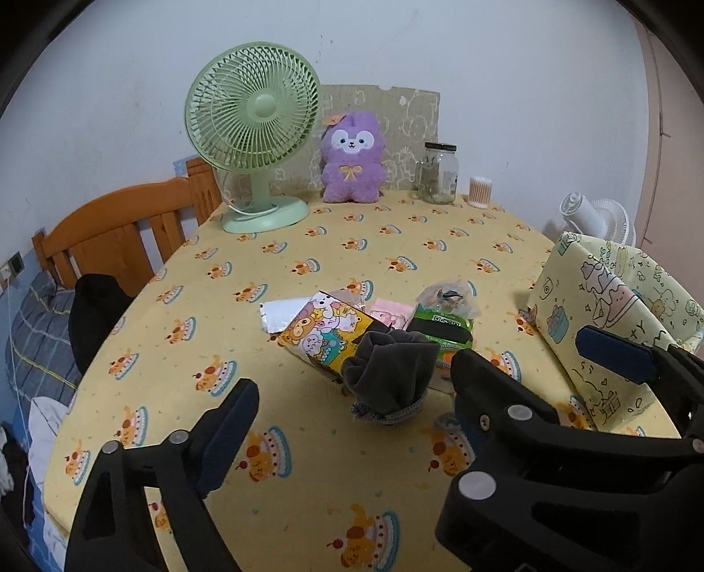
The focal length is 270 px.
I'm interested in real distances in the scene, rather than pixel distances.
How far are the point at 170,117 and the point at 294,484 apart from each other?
2.589 ft

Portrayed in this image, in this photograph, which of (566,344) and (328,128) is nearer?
(566,344)

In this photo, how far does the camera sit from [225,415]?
0.262 feet

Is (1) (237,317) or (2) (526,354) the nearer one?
(2) (526,354)

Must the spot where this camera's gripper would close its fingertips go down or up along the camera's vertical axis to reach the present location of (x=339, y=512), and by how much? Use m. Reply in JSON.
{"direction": "down", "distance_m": 0.077}

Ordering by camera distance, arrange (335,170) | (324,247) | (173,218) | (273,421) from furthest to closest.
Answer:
(173,218)
(335,170)
(324,247)
(273,421)

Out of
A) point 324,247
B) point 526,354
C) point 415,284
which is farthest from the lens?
point 324,247

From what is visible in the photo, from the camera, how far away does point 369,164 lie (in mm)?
509

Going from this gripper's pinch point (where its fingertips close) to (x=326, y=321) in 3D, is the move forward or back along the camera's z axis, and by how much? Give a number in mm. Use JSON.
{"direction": "forward", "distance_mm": 68}

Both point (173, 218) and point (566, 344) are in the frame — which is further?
point (173, 218)

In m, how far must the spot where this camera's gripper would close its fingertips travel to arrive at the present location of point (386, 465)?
0.063

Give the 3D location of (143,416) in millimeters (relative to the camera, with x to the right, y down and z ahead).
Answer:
(-168, 86, 153)

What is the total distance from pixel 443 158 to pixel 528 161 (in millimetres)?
363

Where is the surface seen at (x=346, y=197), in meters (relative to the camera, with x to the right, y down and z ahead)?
(-0.018, -0.234, 0.542)

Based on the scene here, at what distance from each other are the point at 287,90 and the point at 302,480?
17.72 inches

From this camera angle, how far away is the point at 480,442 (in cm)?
6.9

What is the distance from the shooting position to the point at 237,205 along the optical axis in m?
0.473

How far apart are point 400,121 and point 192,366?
25.78 inches

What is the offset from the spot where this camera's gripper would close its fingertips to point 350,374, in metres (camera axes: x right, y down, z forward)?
(-0.002, -0.002, 0.001)

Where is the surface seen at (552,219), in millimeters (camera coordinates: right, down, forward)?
(683, -304, 719)

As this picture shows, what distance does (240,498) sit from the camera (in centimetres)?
11.9

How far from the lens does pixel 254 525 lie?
4.16 inches

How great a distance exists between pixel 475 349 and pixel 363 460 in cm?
13.3

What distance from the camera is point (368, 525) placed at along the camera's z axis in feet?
0.363

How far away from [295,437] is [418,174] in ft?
1.915

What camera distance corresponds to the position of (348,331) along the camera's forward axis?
0.622ft

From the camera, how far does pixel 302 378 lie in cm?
19.5
